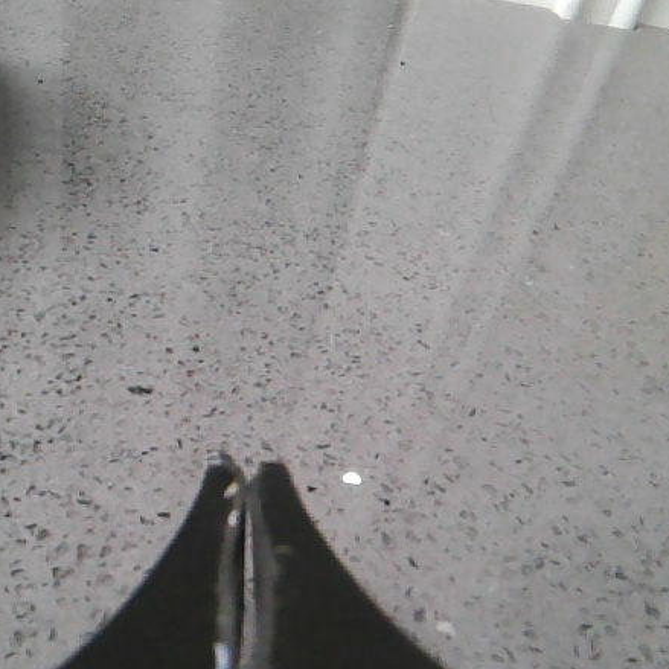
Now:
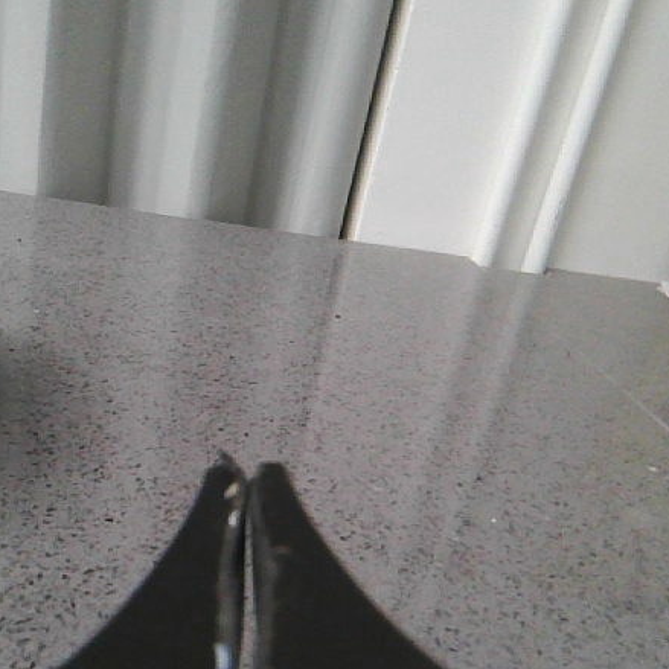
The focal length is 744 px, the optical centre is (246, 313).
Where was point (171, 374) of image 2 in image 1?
[216, 114]
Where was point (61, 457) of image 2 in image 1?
[101, 189]
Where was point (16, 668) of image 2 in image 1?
[61, 379]
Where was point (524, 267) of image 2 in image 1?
[613, 21]
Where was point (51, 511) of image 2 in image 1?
[91, 238]
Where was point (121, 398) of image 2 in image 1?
[163, 137]
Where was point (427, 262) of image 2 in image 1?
[503, 13]
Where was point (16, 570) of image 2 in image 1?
[56, 291]
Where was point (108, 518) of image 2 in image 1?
[153, 249]
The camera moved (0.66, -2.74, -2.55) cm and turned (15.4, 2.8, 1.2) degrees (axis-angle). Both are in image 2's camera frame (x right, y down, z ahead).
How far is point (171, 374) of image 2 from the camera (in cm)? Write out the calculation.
In image 1: (216, 114)
Lens distortion: small
Corrected for the turn = (216, 114) rotated by (-15.4, -2.8, -1.2) degrees = (179, 319)
Shift in y = 319 - 374 = -55 px
Pixels from centre = 319 - 313 = 6 px
Depth = (focal length * move down - pixels from centre * move ahead) / shift = (744 * (-2.74) - 6 * (-2.55)) / (-55) = (-2038.56 - (-15.3)) / (-55) = -2023.26 / (-55) = 36.8 cm
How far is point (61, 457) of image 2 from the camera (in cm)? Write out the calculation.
In image 1: (101, 189)
Lens distortion: small
Corrected for the turn = (101, 189) rotated by (-15.4, -2.8, -1.2) degrees = (63, 394)
Shift in y = 394 - 457 = -63 px
Pixels from centre = 394 - 313 = 81 px
Depth = (focal length * move down - pixels from centre * move ahead) / shift = (744 * (-2.74) - 81 * (-2.55)) / (-63) = (-2038.56 - (-206.55)) / (-63) = -1832.01 / (-63) = 29.1 cm
